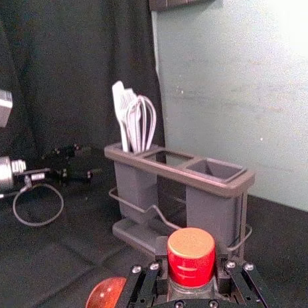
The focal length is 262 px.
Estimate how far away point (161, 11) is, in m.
0.952
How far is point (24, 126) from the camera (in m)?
0.838
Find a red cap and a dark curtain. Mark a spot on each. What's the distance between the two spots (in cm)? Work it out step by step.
Red cap: at (191, 256), depth: about 11.5 cm
Dark curtain: at (60, 68), depth: about 86.9 cm
Difference across the image: about 49.6 cm
Depth difference = 86.9 - 11.5 = 75.4 cm
Distance = sqrt(difference across the image^2 + depth difference^2) = sqrt(49.6^2 + 75.4^2) = 90.3 cm
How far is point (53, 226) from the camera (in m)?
0.500
